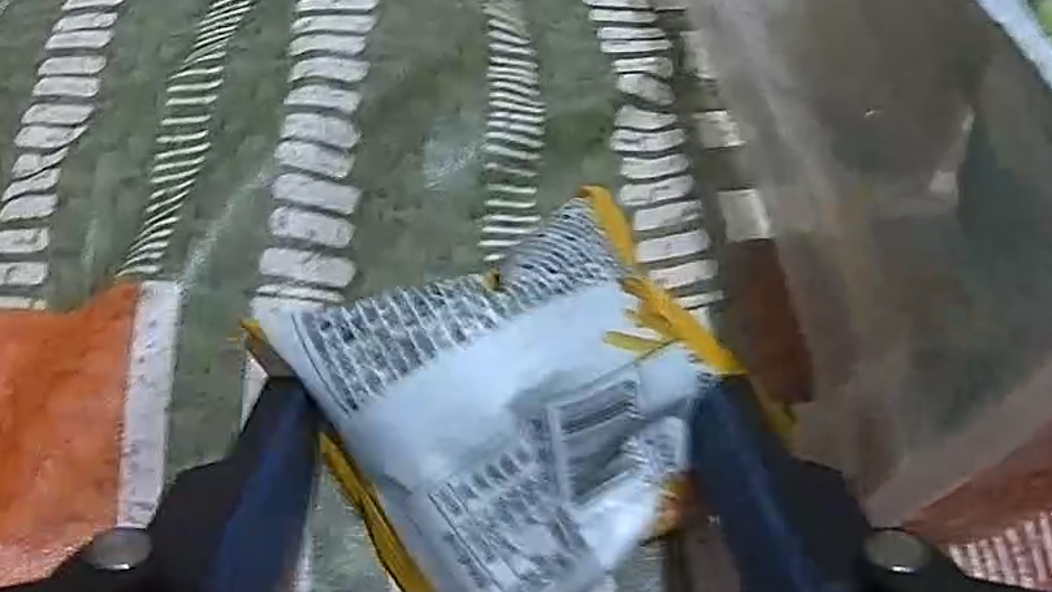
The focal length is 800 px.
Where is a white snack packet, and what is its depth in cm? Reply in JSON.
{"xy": [506, 415], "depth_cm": 11.0}
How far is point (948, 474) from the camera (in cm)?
8.8
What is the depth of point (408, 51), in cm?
15.9
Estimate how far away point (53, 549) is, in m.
0.102
